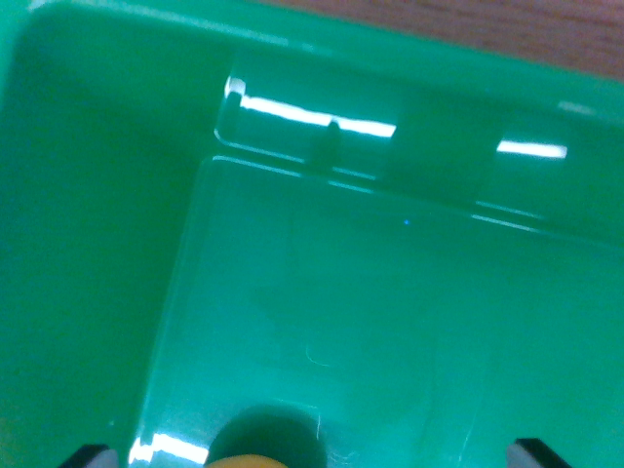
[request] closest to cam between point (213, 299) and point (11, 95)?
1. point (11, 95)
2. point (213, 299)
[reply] 1.
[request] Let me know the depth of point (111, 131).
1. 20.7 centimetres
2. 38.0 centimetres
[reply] 1.
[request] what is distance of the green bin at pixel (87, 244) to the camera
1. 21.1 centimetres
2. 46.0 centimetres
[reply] 1.
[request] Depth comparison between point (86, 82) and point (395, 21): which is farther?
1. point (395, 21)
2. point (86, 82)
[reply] 1.
